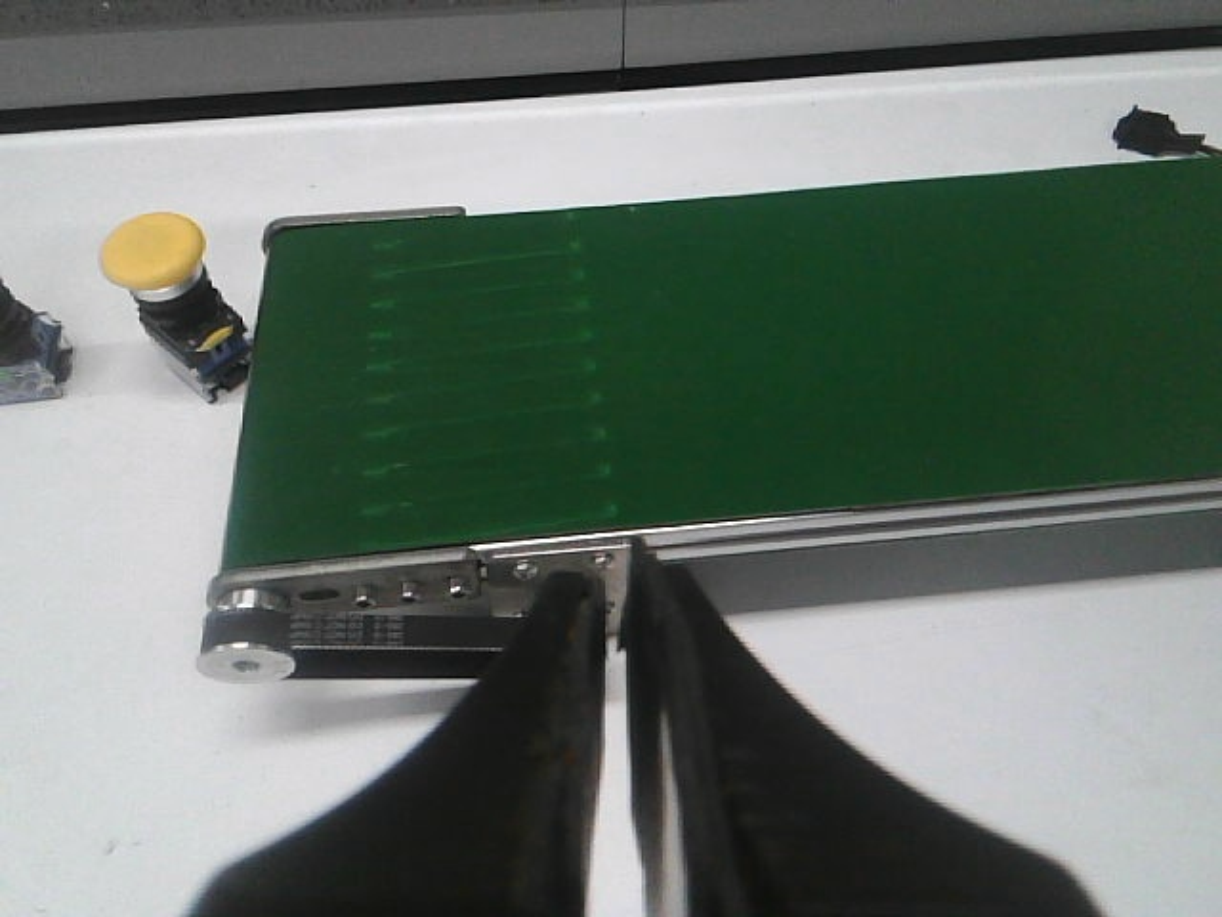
Q1. Looking at the picture, what's the actual width of the yellow button at (155, 253) in centimeters? A rough figure will do.
A1. ~4cm

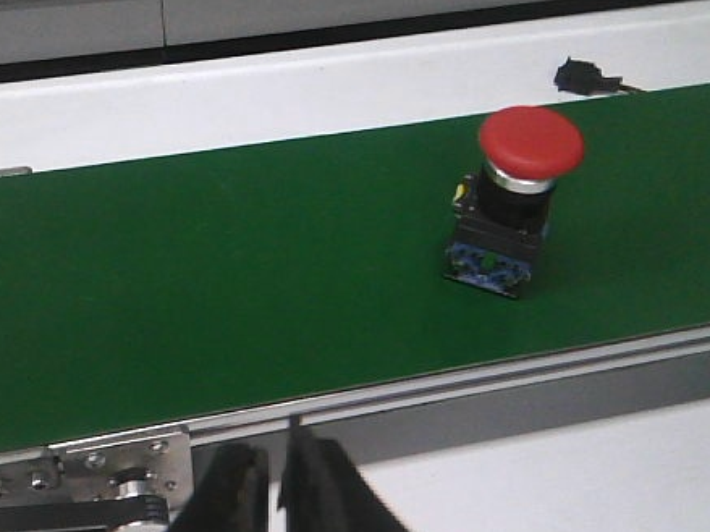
Q2. Looking at the picture, what's the actual width of the red button at (534, 144) in centimeters? A rough figure will do.
A2. ~4cm

